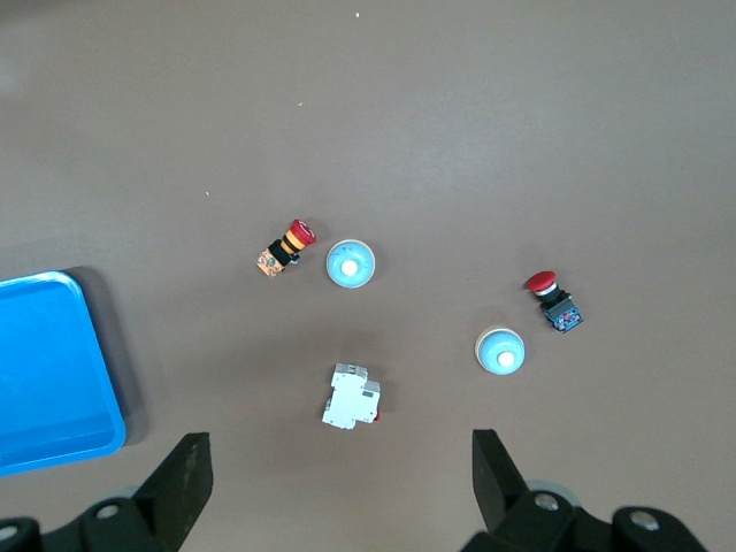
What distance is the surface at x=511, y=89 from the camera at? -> Approximately 55.3 centimeters.
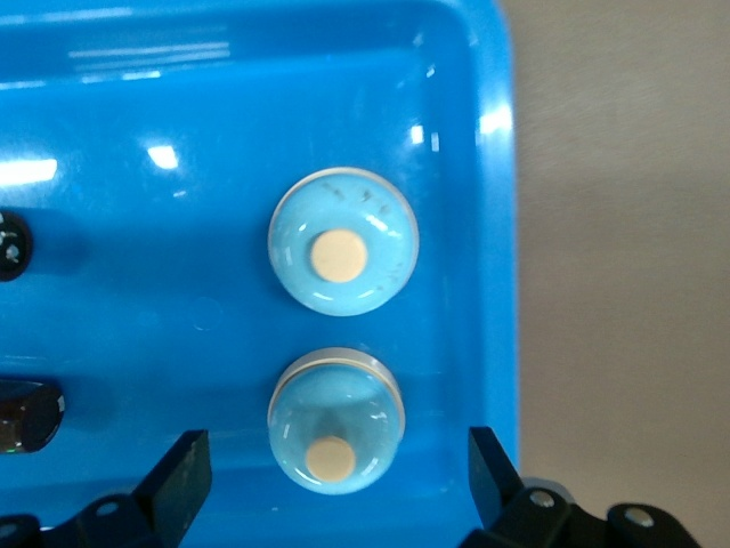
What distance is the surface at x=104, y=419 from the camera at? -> Approximately 21.7 centimeters.
